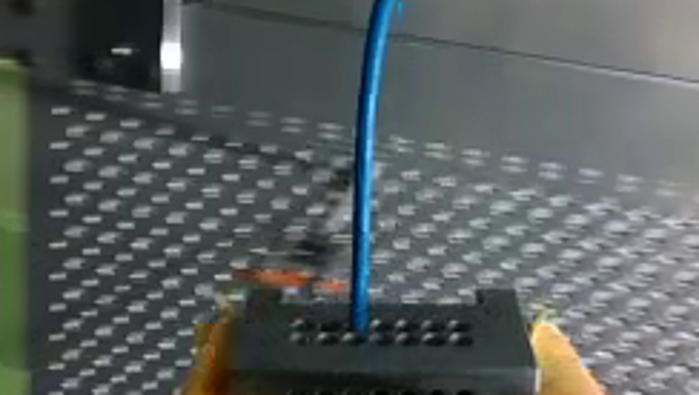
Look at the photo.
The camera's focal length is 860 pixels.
What distance is there between the surface at column 603, row 259 and the surface at column 150, row 384? Report lengths in centimeters. Leave out the unit.
27.9

Checking: how far is the surface at column 603, row 259 from my camera right now? Report lengths in centimeters. Leave out the unit.
46.0

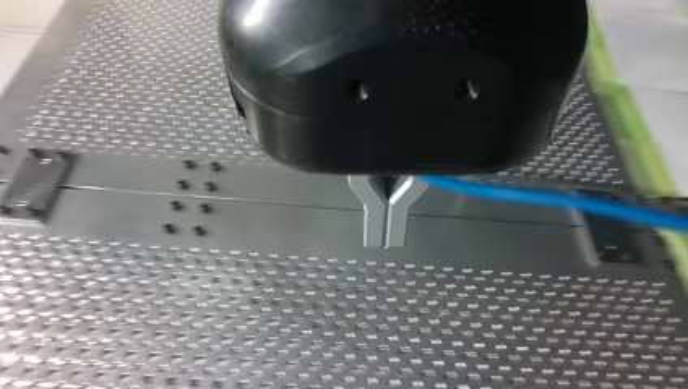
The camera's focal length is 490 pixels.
What distance is there between the surface at column 555, row 245 and the surface at column 99, row 80? Report lengths in centimeters. Leave out the unit.
59.8

Checking: how far is the surface at column 99, row 80 from my camera right now? Report lengths in centimeters. Leave out the unit.
64.7

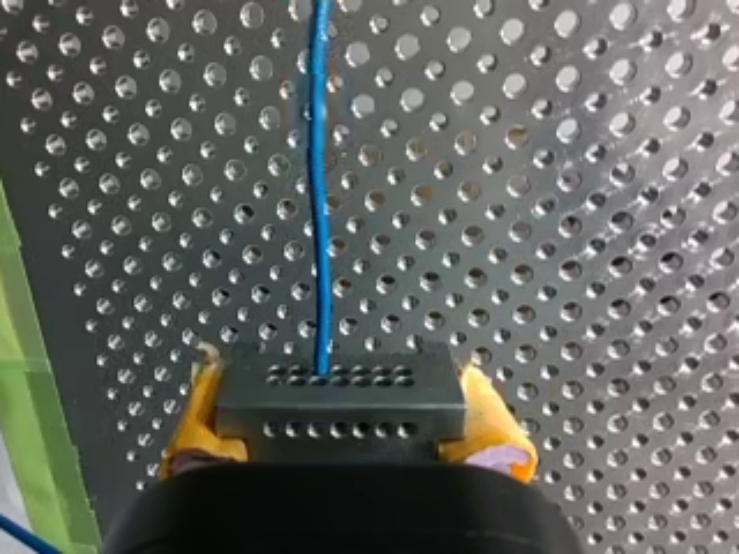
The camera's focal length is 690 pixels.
What distance is there between the surface at column 359, row 197 and the connector seen at column 340, row 388? Report lengths in centimeters. Leave out the unit.
19.4

Checking: how far is the connector seen at column 340, row 388 from my camera right now? Report lengths in centimeters. Leave out the unit.
11.8

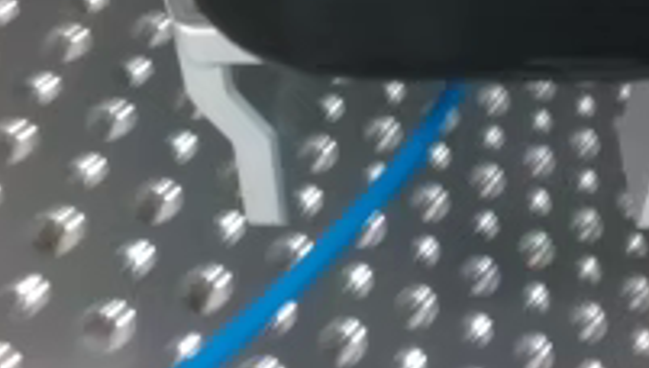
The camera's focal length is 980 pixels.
What distance is there between the surface at column 172, row 308 and the surface at column 98, row 166? Report lengths in centimeters. Leave out the unit.
3.2

Checking: how far is the surface at column 130, row 237 from my camera right now? Report lengths in centimeters. Leave out the unit.
18.2

